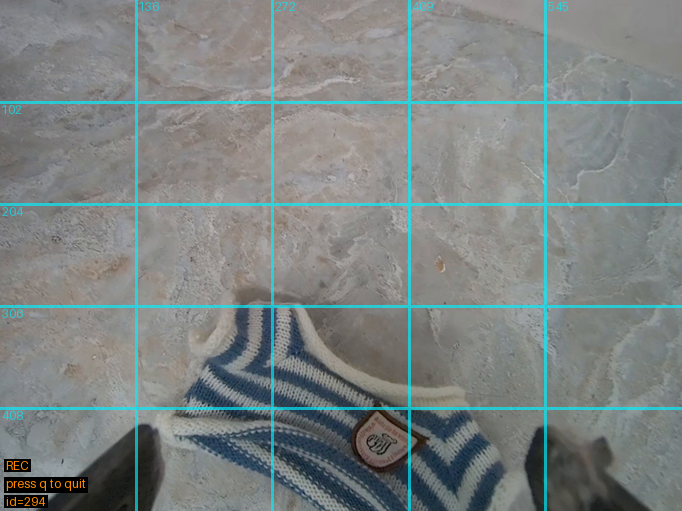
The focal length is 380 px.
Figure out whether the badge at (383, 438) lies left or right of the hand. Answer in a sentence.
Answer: In this image, the badge at (383, 438) sits on the gripper's right.
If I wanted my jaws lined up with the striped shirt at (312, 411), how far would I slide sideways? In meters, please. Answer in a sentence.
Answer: Lining my fingers up with the striped shirt at (312, 411) takes a sideways move of 0.011m to the left.
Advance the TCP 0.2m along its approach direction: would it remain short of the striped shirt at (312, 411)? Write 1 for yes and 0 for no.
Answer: 0
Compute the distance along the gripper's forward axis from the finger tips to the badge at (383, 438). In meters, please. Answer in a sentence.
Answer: The forward distance from the fingertips along the approach axis to the badge at (383, 438) is 0.079m.
